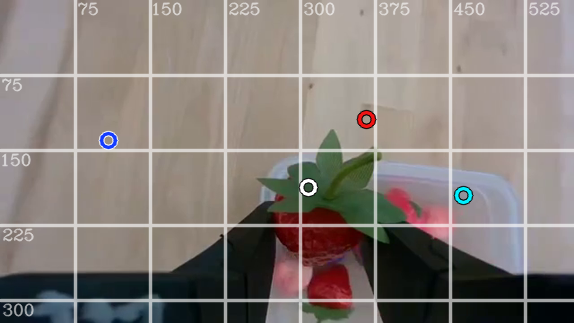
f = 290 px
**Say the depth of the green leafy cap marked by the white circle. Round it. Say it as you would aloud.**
nine centimetres

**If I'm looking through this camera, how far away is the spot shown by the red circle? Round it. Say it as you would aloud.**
twenty-four centimetres

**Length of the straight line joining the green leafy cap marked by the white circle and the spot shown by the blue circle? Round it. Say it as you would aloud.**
nineteen centimetres

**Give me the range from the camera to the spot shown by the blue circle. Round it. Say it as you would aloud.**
twenty-two centimetres

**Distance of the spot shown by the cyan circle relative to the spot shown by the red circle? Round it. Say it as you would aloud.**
eleven centimetres

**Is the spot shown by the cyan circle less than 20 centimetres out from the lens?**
no

